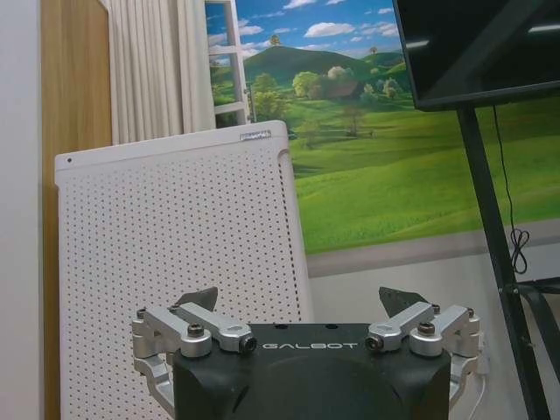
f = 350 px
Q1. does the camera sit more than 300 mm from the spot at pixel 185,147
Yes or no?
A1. Yes

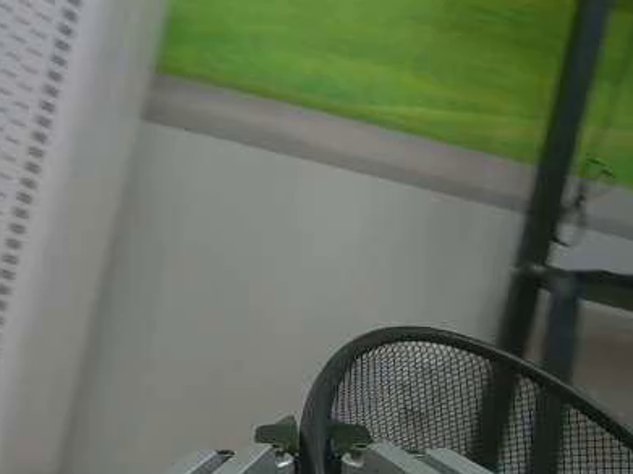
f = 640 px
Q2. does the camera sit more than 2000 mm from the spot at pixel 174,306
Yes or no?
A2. No

